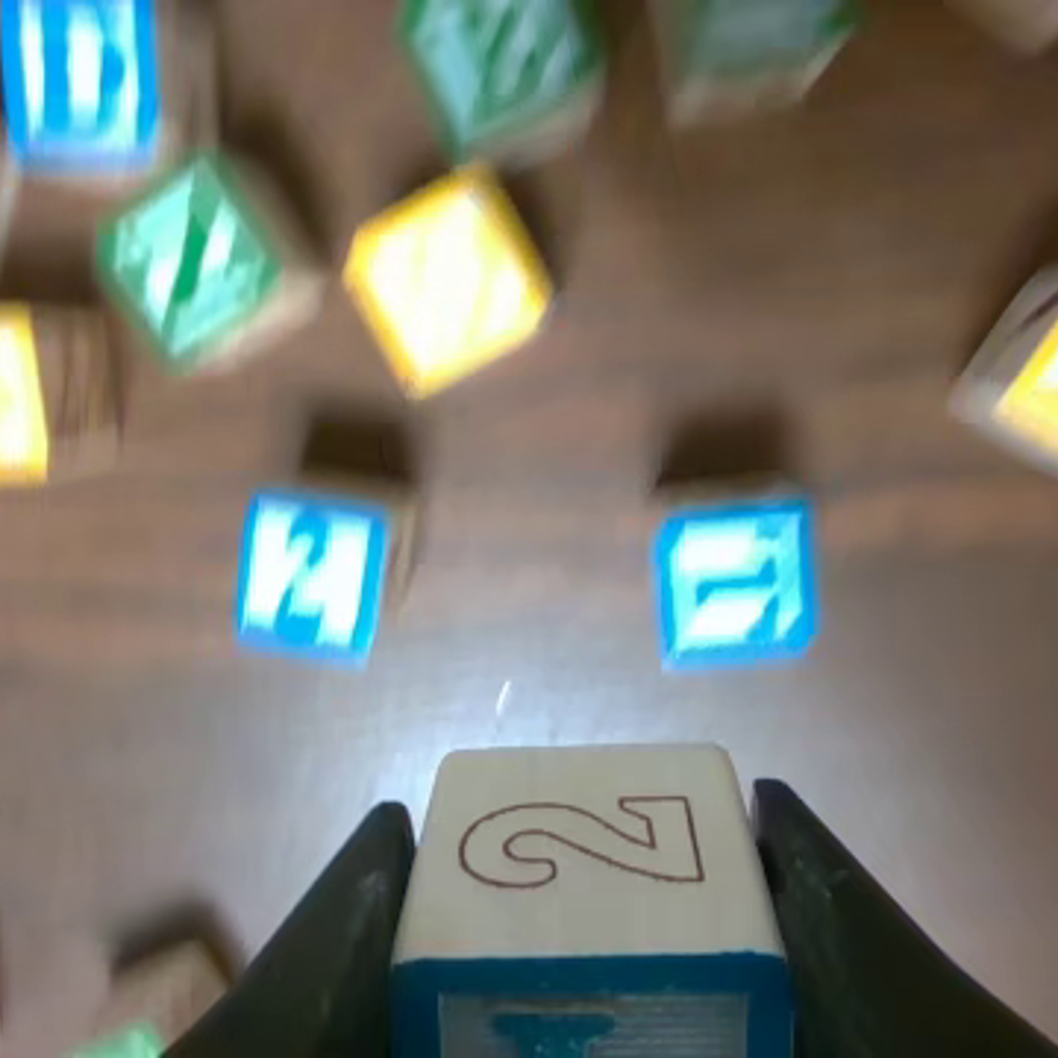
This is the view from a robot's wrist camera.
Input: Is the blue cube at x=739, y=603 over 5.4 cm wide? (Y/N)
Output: N
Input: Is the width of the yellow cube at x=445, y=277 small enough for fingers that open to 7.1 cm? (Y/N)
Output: Y
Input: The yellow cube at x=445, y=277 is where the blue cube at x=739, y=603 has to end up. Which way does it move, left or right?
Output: left
